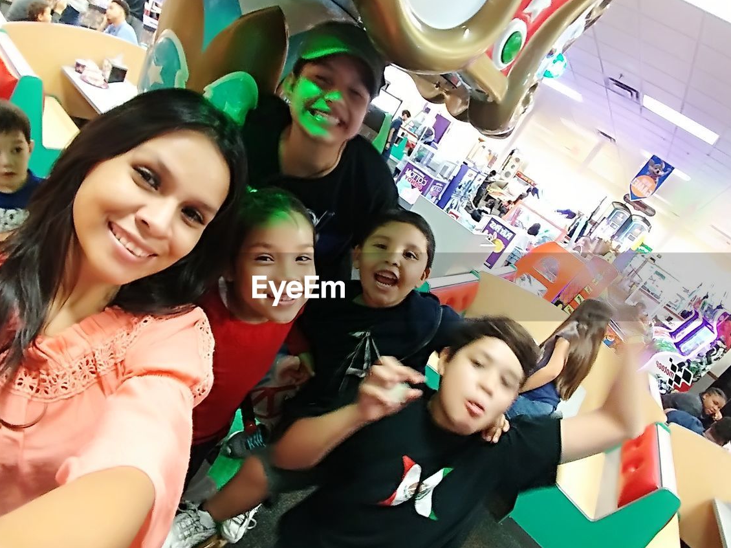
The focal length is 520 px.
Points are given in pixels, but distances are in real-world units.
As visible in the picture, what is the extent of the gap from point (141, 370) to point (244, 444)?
0.18 metres

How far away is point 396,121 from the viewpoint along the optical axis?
2.90 ft

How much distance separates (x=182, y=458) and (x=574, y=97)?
4274mm

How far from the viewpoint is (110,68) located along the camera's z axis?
2.40m

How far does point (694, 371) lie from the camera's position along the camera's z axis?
0.93m

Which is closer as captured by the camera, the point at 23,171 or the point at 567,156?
the point at 23,171

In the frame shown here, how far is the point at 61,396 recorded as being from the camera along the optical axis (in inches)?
16.4

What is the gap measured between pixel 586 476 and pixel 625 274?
0.21 meters

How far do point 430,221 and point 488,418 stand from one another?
222 mm

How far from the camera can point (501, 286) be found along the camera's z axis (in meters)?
0.53

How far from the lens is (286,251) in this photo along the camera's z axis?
18.8 inches

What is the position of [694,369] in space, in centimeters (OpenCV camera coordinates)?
(58, 17, 93)

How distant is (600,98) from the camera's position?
12.6ft

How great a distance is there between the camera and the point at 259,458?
53 centimetres

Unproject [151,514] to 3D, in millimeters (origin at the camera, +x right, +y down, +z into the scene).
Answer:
(-150, 168, 360)

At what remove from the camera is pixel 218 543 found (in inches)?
22.7

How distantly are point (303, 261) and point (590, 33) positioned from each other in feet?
8.72

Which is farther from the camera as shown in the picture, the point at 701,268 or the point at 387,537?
the point at 701,268

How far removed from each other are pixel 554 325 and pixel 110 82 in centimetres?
248

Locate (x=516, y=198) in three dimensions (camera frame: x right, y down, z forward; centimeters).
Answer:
(87, -43, 306)

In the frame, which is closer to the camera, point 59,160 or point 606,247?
point 59,160

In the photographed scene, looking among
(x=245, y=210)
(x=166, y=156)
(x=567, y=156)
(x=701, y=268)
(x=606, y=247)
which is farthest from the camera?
(x=567, y=156)

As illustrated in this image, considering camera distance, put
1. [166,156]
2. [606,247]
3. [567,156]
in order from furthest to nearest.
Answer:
[567,156]
[606,247]
[166,156]
